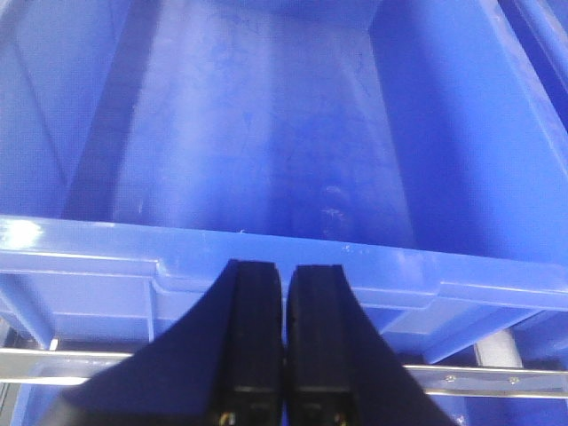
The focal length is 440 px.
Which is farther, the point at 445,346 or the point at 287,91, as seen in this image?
the point at 287,91

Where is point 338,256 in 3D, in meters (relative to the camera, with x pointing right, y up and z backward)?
(0.029, -0.029, -0.192)

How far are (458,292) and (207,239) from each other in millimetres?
117

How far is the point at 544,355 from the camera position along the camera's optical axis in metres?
0.365

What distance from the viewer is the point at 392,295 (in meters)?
0.190

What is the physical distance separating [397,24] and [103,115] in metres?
0.344

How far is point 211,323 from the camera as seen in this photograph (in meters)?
0.086

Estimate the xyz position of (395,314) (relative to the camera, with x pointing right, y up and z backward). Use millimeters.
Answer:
(67, -68, -241)

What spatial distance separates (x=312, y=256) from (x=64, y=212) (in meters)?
0.252

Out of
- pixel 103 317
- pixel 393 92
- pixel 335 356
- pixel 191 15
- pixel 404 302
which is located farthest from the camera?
pixel 191 15

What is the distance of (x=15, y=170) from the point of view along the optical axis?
271 mm

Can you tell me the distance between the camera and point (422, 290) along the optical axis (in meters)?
0.191

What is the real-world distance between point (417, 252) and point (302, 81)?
1.159ft

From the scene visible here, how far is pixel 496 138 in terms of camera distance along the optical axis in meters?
0.319

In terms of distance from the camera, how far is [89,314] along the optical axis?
0.260 meters

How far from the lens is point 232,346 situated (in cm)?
8.2

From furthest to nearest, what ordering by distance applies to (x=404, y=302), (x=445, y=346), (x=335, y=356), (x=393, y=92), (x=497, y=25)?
(x=393, y=92) → (x=497, y=25) → (x=445, y=346) → (x=404, y=302) → (x=335, y=356)

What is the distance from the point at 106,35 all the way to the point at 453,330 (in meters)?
0.408

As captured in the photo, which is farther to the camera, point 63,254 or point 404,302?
point 404,302

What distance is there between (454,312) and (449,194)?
4.86 inches

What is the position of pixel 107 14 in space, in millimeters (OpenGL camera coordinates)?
(-164, 174, -439)

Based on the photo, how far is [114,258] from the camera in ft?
0.562

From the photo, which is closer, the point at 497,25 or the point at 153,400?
the point at 153,400
